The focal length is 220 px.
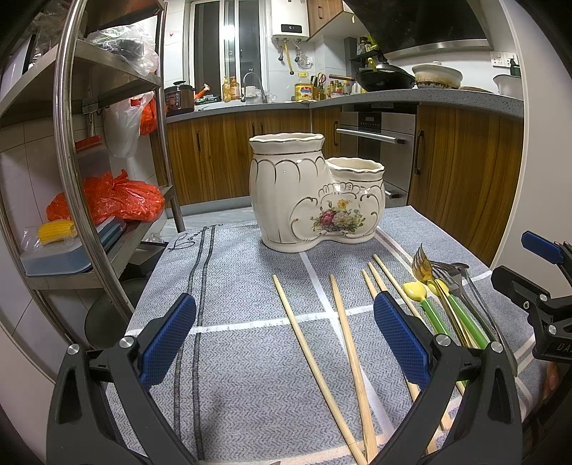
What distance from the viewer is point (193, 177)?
1.51m

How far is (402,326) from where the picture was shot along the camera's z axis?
0.08m

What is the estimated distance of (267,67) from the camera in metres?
1.66

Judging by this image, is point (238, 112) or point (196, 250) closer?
point (196, 250)

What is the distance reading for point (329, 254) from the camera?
259 mm

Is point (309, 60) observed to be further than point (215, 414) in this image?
Yes

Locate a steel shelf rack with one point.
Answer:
(68, 150)

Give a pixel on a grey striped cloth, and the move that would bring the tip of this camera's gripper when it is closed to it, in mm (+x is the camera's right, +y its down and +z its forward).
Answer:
(232, 271), offset (-56, 6, 107)

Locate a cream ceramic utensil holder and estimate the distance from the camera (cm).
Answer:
[315, 192], 22.6 cm

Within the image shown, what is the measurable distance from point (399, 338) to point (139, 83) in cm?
80.6

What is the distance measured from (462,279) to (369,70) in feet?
3.83

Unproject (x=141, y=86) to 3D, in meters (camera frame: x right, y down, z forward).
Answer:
(-0.472, -0.494, 0.490)

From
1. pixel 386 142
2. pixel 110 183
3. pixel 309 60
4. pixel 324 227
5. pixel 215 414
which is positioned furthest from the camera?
pixel 309 60

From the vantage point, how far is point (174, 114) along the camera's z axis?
1313 mm

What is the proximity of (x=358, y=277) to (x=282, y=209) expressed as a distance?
0.351ft

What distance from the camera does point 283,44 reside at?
60.06 inches

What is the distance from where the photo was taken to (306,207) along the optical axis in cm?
23.0

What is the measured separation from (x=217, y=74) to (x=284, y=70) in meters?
0.66

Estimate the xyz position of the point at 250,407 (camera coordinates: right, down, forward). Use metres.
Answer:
(-0.021, 0.111, 0.108)

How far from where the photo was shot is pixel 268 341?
15.8 cm
